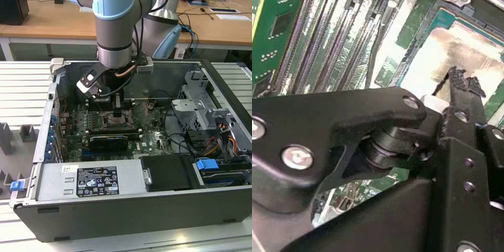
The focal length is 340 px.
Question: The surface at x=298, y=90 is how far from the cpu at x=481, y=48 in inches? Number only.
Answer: 3.8

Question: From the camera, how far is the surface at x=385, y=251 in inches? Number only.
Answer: 2.5

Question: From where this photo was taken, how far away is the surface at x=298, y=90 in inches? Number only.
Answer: 7.3

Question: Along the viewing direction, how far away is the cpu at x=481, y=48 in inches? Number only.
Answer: 5.9

